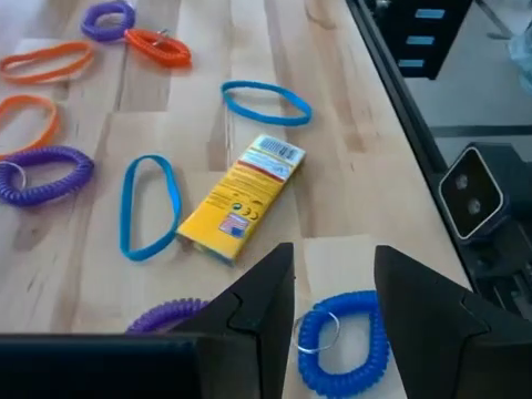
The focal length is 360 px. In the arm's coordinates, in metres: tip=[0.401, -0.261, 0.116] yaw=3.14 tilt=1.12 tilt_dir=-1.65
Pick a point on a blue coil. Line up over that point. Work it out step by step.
Blue coil: pixel (345, 339)
Spot straight below the gripper: (294, 362)
Error right in the image ≈ 0.026 m
Error up in the image ≈ 0.014 m
Image right, in the arm's axes = (cos(yaw), sin(yaw)) = (cos(3.14), sin(3.14)) = (-1.000, 0.002)
Image up, in the arm's axes = (-sin(yaw), cos(yaw)) = (-0.002, -1.000)
Move = error right × image right + error up × image up = 0.026 × (-1.000, 0.002) + 0.014 × (-0.002, -1.000) = (-0.026, -0.014) m
New position = tip + move = (0.401, -0.261) + (-0.026, -0.014) = (0.375, -0.275) m
Length of the move = √((-0.026)² + (-0.014)²) = 0.030 m
Lined up to begin with (within 0.02 m)? 0.030 ≥ 0.02, so no
